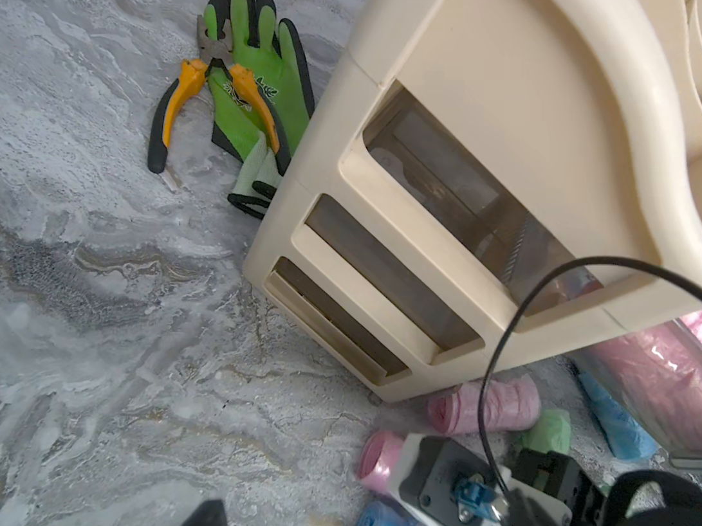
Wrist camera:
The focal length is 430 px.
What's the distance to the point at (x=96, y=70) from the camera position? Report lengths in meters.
0.356 m
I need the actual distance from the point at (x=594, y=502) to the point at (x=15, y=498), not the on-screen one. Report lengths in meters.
0.320 m
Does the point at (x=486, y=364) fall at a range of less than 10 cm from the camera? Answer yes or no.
no
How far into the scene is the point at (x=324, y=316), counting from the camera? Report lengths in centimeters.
29.8 cm
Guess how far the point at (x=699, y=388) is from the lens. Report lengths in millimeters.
206 mm
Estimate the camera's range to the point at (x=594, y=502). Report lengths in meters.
0.233 m
